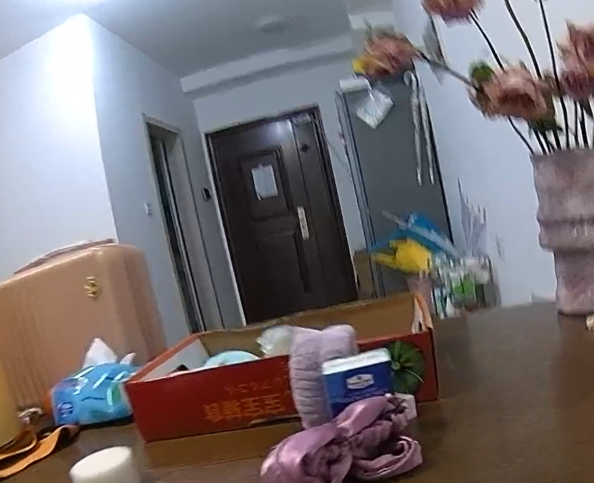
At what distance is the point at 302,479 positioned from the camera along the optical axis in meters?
0.296

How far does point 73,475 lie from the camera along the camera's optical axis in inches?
15.19

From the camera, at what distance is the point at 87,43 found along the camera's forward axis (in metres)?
3.007

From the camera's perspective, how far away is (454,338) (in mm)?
659

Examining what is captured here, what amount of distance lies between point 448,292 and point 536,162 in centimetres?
158.2

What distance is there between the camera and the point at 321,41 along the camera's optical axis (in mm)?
4669

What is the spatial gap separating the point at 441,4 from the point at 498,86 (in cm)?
13.7

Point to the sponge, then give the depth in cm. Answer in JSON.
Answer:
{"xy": [105, 475], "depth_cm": 38.0}

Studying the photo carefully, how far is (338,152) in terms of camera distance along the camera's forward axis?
16.433 feet

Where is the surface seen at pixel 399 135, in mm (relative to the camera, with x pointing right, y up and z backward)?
(641, 708, -3212)

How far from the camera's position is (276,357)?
0.478 m

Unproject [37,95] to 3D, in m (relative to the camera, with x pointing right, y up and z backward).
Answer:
(-1.731, 1.082, -3.036)

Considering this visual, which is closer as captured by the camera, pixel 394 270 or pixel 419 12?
pixel 419 12

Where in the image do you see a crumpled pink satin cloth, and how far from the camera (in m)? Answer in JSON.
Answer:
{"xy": [338, 462], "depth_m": 0.318}

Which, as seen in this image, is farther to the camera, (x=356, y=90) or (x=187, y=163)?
(x=187, y=163)

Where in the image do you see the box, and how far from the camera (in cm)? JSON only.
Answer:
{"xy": [229, 404], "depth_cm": 49.1}

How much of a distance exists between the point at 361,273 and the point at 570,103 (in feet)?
13.316

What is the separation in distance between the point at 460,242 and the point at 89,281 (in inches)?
96.12

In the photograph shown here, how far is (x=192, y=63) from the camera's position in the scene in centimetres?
453.4

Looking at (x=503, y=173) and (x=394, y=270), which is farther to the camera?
(x=394, y=270)
